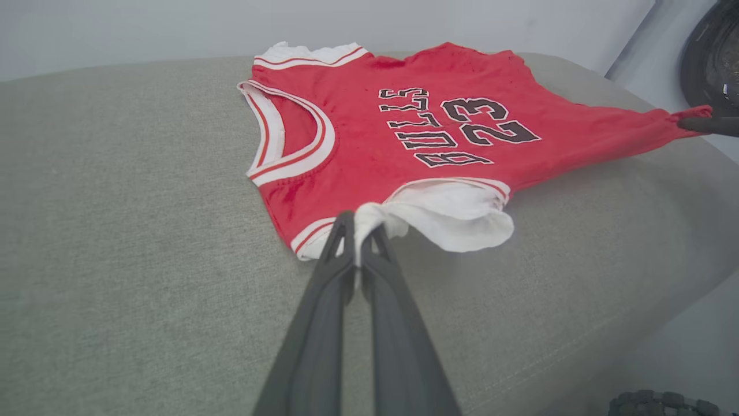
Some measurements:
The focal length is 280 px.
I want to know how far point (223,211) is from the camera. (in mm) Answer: 214 mm
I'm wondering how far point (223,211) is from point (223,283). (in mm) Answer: 58 mm
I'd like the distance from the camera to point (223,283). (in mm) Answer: 182 mm
